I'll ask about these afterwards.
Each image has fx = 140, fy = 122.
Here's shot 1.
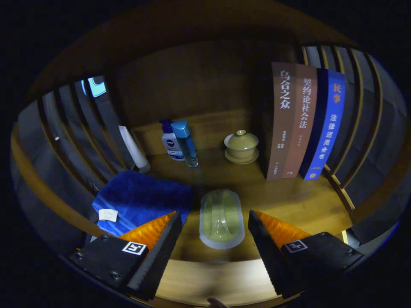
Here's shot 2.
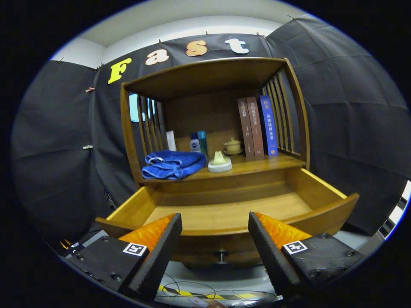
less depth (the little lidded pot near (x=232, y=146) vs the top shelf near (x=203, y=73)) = top shelf
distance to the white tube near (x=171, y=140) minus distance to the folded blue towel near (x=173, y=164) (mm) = 219
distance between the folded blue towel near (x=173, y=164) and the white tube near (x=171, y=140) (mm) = 252
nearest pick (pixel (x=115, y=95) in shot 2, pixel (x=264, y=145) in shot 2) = pixel (x=264, y=145) in shot 2
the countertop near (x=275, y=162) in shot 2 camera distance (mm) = 402
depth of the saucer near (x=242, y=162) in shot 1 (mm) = 334
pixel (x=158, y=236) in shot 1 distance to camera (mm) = 88
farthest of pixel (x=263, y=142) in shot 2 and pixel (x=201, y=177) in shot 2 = pixel (x=263, y=142) in shot 2
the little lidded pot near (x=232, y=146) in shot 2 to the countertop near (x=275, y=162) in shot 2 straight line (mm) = 238
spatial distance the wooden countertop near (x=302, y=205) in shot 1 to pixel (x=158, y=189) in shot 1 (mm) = 278
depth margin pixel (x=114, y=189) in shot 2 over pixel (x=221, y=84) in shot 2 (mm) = 632
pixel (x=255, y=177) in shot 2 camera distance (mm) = 469
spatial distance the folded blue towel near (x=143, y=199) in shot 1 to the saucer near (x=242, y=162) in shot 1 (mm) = 241
